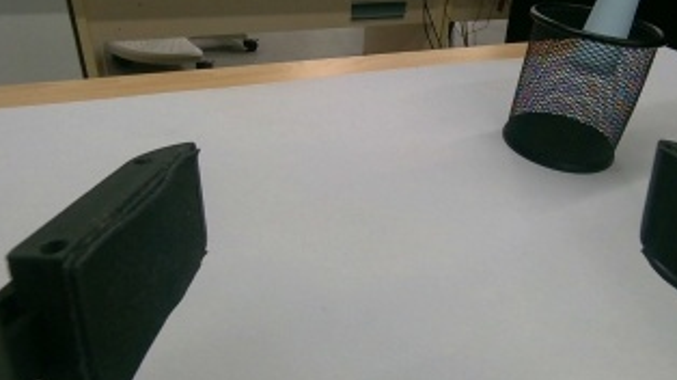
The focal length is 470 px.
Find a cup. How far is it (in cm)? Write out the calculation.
Location: (585, 70)
Edges: (562, 168), (596, 34)
Size in the image = sqrt((596 - 562)^2 + (168 - 34)^2) = 138 px
True size ≈ 9.3 cm
Distance = focal length * true size / size in the image = 470 * 9.3 / 138 = 31.7 cm
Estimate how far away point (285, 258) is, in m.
0.224
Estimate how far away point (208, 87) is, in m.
0.423
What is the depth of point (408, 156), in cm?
32.0
